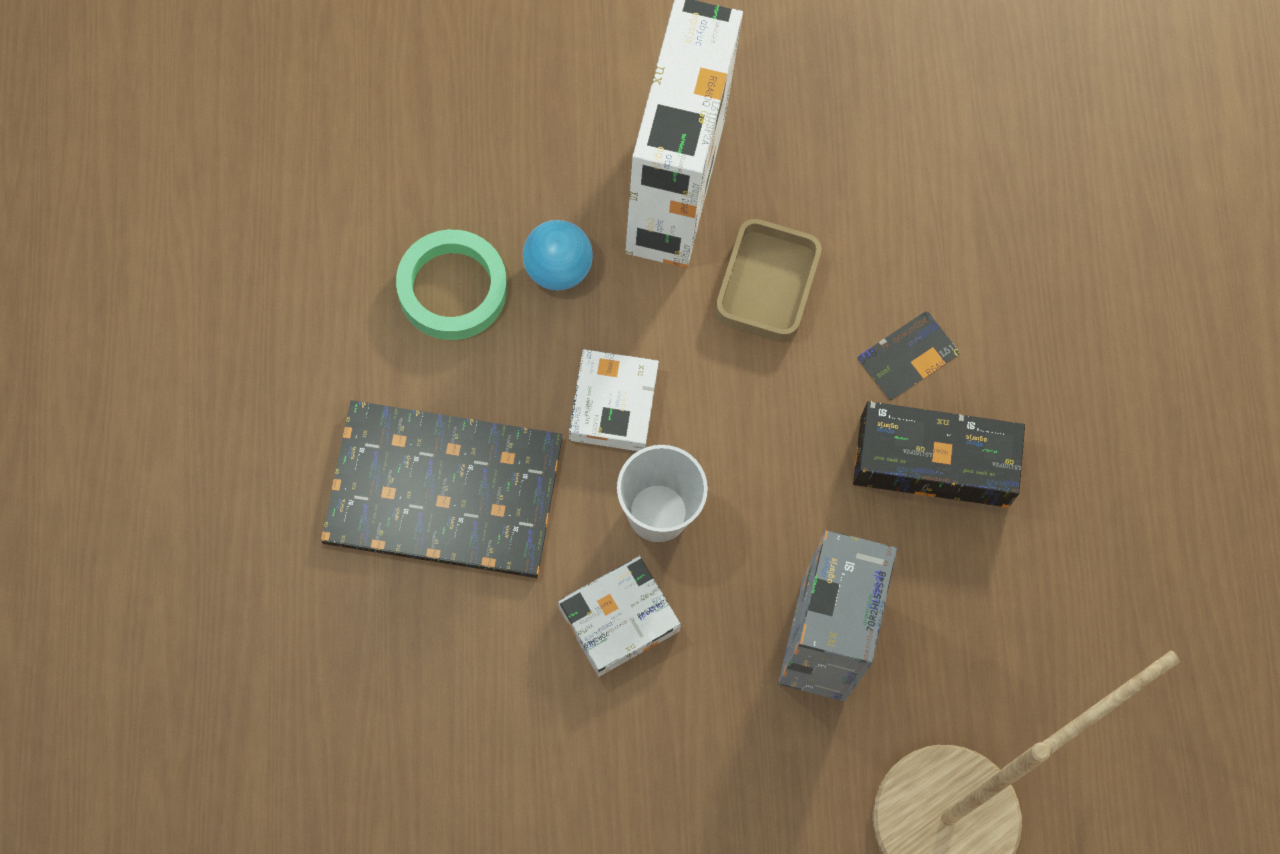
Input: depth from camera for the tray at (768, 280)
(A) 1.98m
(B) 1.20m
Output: A
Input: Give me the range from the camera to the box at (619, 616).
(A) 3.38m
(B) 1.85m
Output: B
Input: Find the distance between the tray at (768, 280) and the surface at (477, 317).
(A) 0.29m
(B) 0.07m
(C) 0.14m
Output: A
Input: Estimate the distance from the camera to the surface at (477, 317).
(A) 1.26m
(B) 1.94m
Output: B
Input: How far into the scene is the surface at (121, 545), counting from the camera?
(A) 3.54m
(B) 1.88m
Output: B
